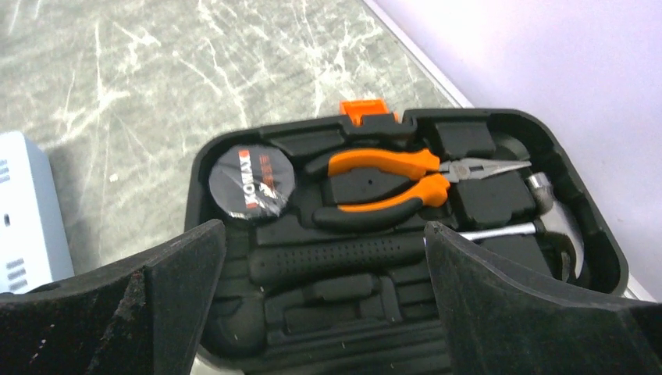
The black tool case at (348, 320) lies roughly 2.6 inches from the fingertips.
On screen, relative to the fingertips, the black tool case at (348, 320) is lower.
